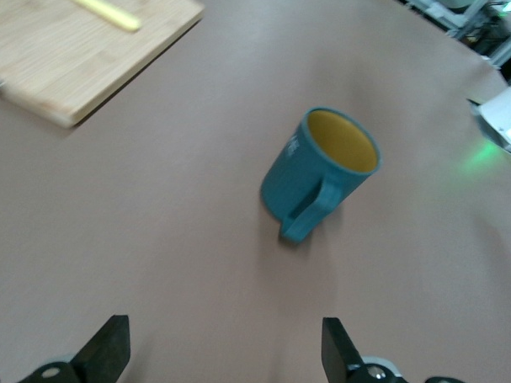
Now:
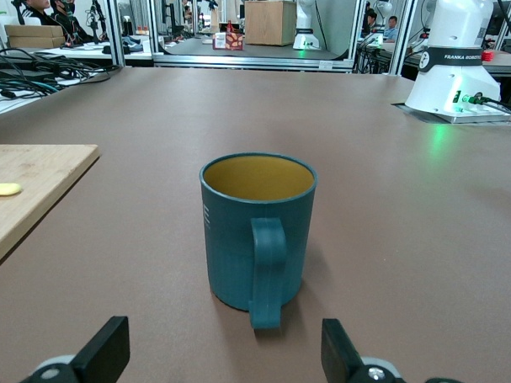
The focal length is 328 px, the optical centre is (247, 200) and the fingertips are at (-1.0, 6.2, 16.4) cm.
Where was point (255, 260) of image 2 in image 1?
[314, 201]
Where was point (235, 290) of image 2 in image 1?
[280, 204]
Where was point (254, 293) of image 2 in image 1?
[299, 217]
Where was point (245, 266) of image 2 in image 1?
[298, 195]
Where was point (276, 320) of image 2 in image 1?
[301, 238]
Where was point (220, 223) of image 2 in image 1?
[300, 160]
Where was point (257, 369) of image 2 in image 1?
[272, 258]
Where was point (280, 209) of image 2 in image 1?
[346, 177]
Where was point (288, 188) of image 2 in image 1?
[356, 160]
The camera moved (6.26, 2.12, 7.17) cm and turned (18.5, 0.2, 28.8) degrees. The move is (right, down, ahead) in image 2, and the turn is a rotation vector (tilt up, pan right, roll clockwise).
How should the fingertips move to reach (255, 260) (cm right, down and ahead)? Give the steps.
Match in image 1: (314, 201)
Lens distortion: small
With the camera's turn undone = (314, 201) rotated by (-18.5, -0.2, -28.8) degrees = (334, 272)
Shift in x = 334 - 255 = 79 px
Pixels from centre = 334 - 247 = 87 px
Depth = (focal length * move right - pixels from centre * move ahead) / shift = (328 * 6.26 - 87 * 7.17) / 79 = (2053.28 - 623.79) / 79 = 1429.49 / 79 = 18.1 cm
Right of the camera = (x - centre x) * depth / focal length = (255 - 247) * 18.1 / 328 = 0.4 cm
Down from the camera = (y - centre y) * depth / focal length = (260 - 200) * 18.1 / 328 = 3.3 cm
From the fingertips = (right, down, depth) - fingertips = (0.4, 3.3, 18.1) - (-1.0, 6.2, 16.4) = (1.4, -2.9, 1.7) cm
Between the fingers? no
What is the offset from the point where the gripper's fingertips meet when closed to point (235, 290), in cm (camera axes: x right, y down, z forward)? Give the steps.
Match in image 1: (280, 204)
Lens distortion: small
With the camera's turn undone = (280, 204) rotated by (-18.5, -0.2, -28.8) degrees = (305, 292)
Shift in x = 305 - 235 = 70 px
Pixels from centre = 305 - 247 = 58 px
Depth = (focal length * move right - pixels from centre * move ahead) / shift = (328 * 6.26 - 58 * 7.17) / 70 = (2053.28 - 415.86) / 70 = 1637.42 / 70 = 23.4 cm
Right of the camera = (x - centre x) * depth / focal length = (235 - 247) * 23.4 / 328 = -0.9 cm
Down from the camera = (y - centre y) * depth / focal length = (290 - 200) * 23.4 / 328 = 6.4 cm
From the fingertips = (right, down, depth) - fingertips = (-0.9, 6.4, 23.4) - (-1.0, 6.2, 16.4) = (0.1, 0.2, 7.0) cm
Between the fingers? no
